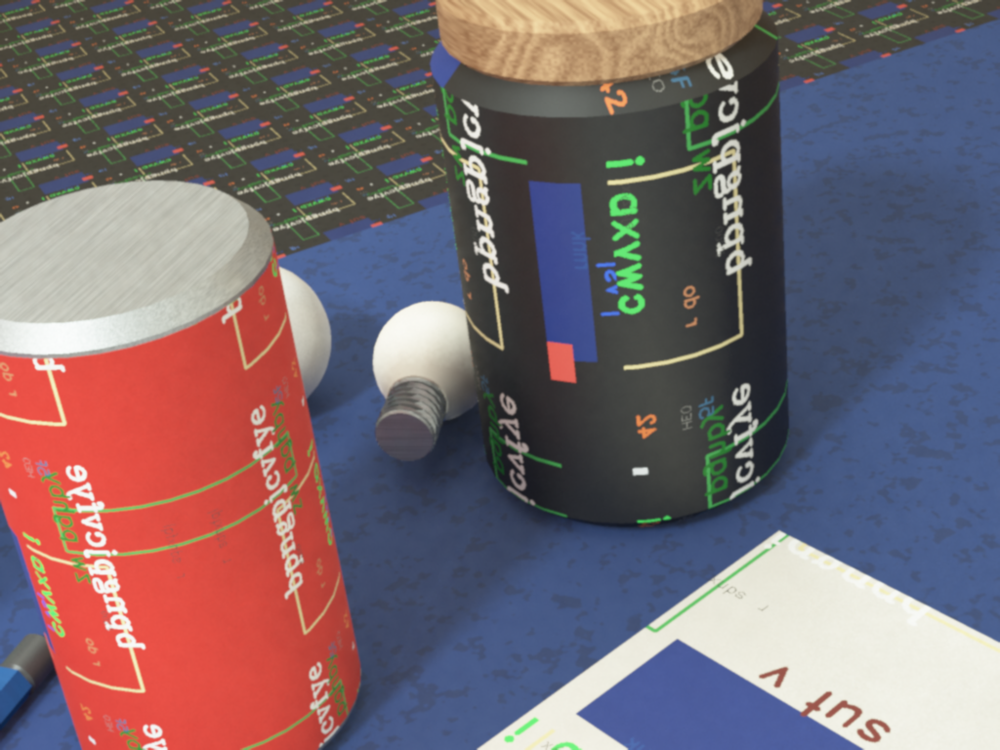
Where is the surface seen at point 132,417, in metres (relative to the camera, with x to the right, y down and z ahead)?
(-0.069, 0.008, 0.326)

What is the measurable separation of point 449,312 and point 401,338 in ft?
0.051

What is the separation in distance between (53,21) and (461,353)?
10.458 feet

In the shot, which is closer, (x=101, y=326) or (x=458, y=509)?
(x=101, y=326)

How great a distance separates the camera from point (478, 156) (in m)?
0.401

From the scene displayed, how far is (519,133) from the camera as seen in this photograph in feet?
1.275

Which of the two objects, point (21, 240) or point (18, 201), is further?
point (18, 201)

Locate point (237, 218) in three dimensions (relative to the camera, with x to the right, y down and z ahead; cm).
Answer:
(-5.2, -3.1, 34.7)

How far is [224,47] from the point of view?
3241mm

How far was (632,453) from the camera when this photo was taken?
42.8cm

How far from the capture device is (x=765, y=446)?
0.446m

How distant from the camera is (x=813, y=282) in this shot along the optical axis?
542mm

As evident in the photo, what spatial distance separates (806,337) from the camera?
0.516m

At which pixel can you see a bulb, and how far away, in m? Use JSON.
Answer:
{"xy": [422, 377], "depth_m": 0.473}

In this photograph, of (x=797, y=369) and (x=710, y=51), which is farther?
(x=797, y=369)

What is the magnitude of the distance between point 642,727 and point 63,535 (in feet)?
0.437

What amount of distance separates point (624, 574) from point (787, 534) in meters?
0.043

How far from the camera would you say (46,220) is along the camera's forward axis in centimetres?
35.6
